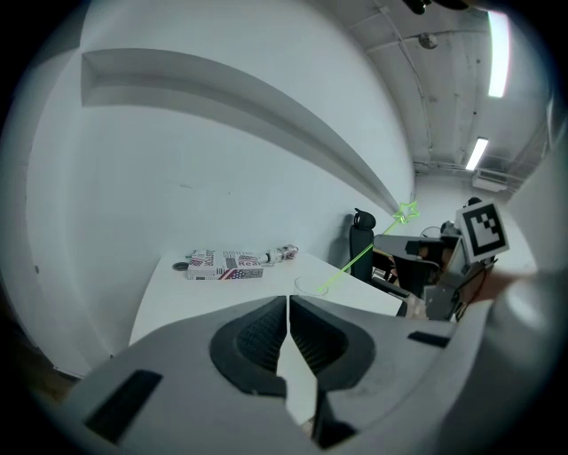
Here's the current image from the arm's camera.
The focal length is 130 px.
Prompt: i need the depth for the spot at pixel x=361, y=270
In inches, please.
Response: 39.6

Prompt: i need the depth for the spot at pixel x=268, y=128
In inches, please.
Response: 22.9

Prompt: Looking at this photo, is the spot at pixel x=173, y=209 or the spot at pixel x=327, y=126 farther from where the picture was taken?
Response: spot at pixel x=327, y=126

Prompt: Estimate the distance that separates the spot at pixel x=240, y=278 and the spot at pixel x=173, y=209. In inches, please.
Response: 14.6

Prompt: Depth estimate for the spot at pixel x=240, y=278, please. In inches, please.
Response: 17.0

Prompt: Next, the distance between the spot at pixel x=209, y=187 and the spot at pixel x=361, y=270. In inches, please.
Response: 47.2

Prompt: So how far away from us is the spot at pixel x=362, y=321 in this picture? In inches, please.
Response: 2.4

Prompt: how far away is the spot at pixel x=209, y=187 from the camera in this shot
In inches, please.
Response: 19.4

